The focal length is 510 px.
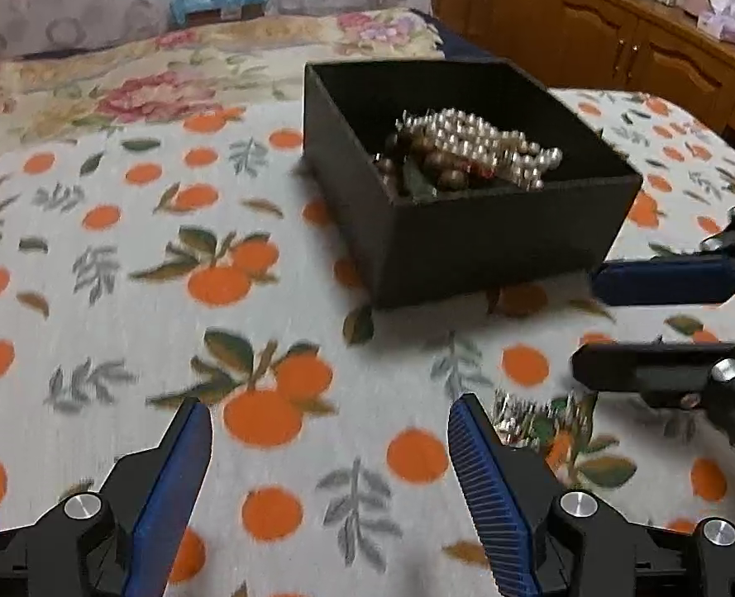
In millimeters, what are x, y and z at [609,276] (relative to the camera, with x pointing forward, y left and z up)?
(167, -87, 7)

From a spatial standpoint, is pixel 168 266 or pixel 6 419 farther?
pixel 168 266

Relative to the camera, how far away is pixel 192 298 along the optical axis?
204 mm

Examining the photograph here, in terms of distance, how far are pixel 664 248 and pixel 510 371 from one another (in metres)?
0.148

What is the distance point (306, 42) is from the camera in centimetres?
119.0

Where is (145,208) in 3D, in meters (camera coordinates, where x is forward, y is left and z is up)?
(0.241, 0.113, 0.046)

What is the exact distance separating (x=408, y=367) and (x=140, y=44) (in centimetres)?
132.5

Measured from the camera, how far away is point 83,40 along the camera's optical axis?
1577mm

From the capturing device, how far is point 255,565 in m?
0.136

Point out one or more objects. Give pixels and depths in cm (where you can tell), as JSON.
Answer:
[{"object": "pearl strand", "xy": [476, 141]}, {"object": "orange-print blanket", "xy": [68, 310], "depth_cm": 19.1}]

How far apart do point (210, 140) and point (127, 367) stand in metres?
0.162

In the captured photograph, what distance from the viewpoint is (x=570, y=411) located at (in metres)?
0.185

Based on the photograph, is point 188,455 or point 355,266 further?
point 355,266

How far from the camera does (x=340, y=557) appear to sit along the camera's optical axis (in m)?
0.141

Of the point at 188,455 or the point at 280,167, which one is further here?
the point at 280,167

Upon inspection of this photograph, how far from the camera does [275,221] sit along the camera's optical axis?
0.242 metres

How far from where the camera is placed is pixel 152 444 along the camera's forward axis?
159 mm

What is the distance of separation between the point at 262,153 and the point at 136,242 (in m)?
0.095
